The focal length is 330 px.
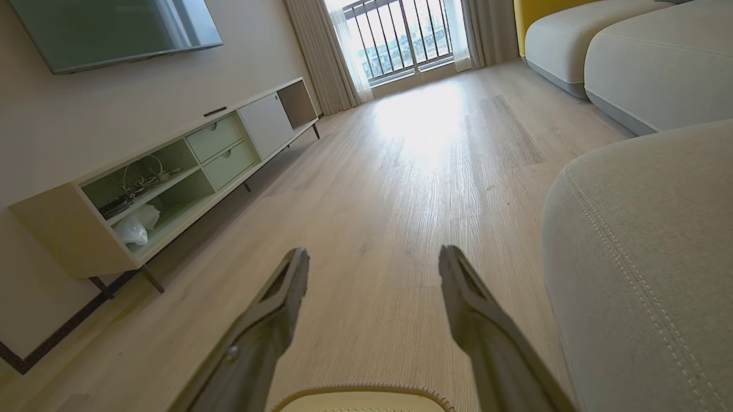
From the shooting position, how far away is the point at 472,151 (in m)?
1.449

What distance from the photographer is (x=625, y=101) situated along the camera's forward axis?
1033 millimetres

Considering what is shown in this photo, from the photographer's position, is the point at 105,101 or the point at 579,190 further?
the point at 105,101

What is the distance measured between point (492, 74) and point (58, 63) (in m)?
2.679

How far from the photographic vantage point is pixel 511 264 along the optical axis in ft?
2.606

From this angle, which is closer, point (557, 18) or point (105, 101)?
point (105, 101)

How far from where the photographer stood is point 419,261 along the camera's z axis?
92.0 cm

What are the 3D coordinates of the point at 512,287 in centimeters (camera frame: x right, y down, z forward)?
(32.8, 18.5, 73.1)

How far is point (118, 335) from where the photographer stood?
1.134m

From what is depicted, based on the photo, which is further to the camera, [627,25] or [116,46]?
[116,46]

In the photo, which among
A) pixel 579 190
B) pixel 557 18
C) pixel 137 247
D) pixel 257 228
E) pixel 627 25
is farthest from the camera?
pixel 557 18

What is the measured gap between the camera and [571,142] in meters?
1.212

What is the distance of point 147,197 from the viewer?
4.232ft

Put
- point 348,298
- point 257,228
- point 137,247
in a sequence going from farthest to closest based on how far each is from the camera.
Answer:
point 257,228 → point 137,247 → point 348,298

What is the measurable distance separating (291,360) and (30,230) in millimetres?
1192

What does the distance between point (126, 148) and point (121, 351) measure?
939 mm

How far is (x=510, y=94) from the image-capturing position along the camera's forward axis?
6.574ft

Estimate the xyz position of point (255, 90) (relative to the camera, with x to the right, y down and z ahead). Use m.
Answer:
(-0.840, -0.880, 2.488)

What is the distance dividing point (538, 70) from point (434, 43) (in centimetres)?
147.5

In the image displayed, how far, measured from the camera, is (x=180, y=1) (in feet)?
5.968

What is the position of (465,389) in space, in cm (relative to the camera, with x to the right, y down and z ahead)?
(17.3, 32.1, 56.9)

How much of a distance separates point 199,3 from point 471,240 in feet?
7.036
